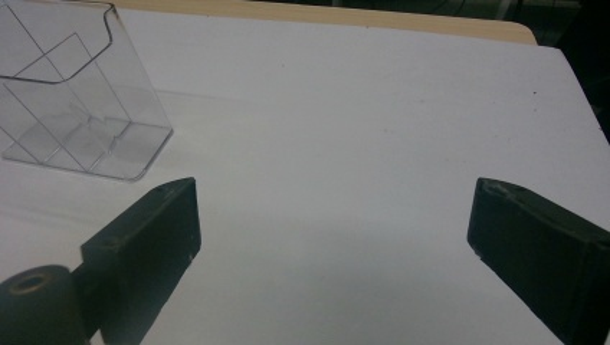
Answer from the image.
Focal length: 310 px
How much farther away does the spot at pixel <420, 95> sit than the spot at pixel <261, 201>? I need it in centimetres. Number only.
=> 6.3
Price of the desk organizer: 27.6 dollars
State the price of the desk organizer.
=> The desk organizer costs 27.6 dollars.
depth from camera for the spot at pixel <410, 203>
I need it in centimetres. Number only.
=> 20.8
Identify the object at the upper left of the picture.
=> It is a clear plastic holder with compartments.
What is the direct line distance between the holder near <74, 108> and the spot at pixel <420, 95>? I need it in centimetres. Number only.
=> 25.7
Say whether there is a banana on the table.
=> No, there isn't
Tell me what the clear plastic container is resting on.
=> A white tabletop
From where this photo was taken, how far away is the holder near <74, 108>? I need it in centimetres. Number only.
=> 18.0
